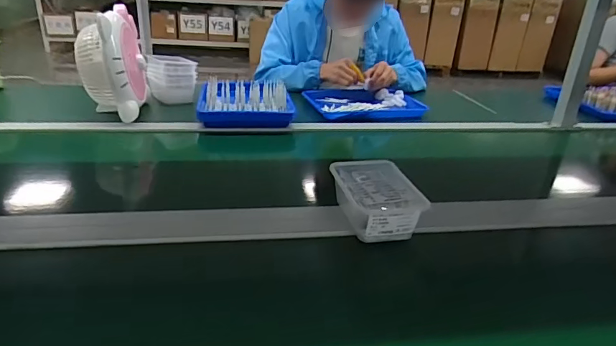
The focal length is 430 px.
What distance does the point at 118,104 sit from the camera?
1.041m

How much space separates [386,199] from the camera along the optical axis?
644mm

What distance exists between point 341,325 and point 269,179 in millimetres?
645

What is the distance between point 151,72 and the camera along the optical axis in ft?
4.101

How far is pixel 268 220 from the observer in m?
0.990

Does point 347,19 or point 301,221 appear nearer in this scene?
point 301,221

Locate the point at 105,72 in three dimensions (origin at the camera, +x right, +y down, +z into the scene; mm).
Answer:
(-471, -233, 992)

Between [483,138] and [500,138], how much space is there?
55mm

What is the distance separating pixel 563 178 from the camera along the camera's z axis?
7.743 ft

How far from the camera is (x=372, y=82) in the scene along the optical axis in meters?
1.371

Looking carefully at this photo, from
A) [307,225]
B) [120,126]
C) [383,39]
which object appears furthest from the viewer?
[383,39]

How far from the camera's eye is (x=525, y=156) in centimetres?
136.4

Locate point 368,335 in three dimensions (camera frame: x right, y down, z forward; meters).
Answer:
(0.095, 0.254, 0.666)

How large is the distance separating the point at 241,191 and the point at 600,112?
1226 millimetres

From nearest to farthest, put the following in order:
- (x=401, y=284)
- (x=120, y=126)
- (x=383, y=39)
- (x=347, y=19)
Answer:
(x=401, y=284), (x=120, y=126), (x=347, y=19), (x=383, y=39)

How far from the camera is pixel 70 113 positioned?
4.698 feet

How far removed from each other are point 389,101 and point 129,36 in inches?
30.63

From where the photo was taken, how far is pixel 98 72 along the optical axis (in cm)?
102.5

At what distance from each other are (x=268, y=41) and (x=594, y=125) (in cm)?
112.4

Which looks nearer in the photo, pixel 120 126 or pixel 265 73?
pixel 120 126

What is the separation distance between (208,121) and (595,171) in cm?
214.1

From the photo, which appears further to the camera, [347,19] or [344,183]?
[347,19]

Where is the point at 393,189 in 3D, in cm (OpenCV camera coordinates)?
(13.4, 2.6, 66.8)
